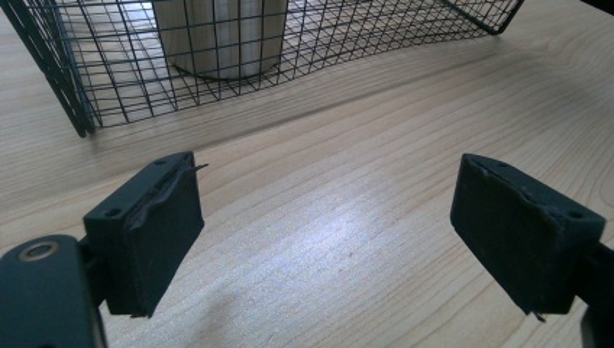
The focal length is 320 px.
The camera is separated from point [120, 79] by 0.203 m.
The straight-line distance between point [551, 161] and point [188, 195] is 0.227 m.
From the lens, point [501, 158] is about 0.203 m away.
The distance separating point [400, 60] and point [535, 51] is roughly 0.154 m.
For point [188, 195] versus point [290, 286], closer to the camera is point [188, 195].
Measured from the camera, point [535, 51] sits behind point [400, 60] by 0.044 m.
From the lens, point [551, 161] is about 0.206 m away.
